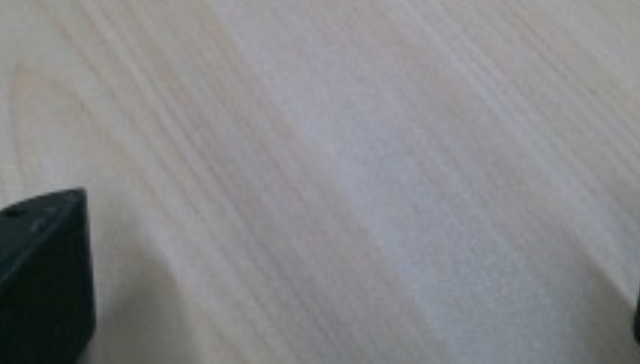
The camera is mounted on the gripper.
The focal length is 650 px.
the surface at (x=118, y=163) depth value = 114 mm.
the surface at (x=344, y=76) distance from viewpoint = 123 mm.
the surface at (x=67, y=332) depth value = 80 mm.
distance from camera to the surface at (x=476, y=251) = 108 mm.
